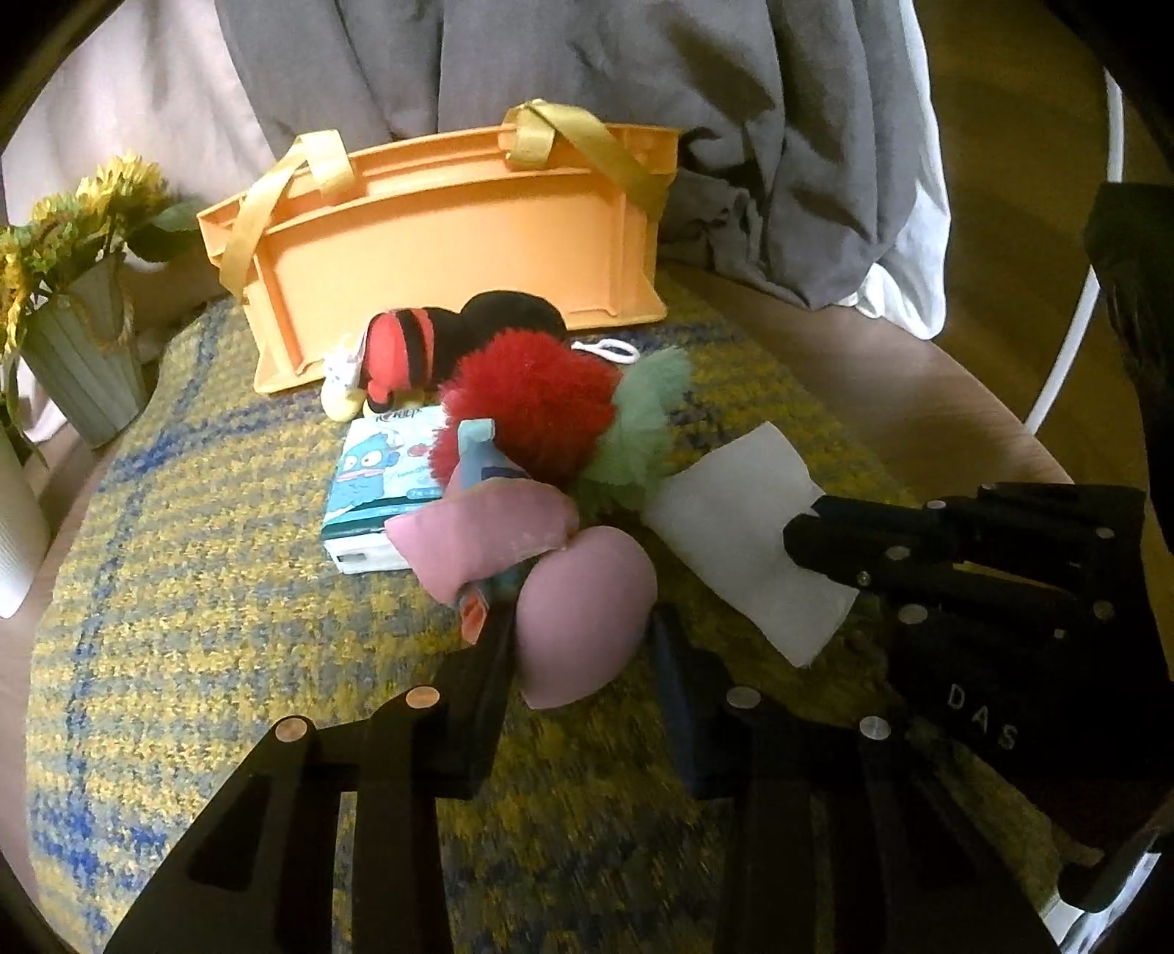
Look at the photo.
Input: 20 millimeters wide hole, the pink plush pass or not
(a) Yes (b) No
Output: (b)
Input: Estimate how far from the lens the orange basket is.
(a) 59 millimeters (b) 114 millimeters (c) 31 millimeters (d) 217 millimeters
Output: (d)
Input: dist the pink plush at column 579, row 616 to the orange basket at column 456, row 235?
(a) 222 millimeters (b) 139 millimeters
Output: (a)
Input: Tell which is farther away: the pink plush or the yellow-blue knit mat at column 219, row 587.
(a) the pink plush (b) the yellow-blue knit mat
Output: (b)
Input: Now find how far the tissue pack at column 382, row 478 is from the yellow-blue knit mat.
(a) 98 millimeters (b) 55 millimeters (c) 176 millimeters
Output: (a)
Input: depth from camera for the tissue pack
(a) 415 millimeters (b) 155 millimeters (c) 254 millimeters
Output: (b)
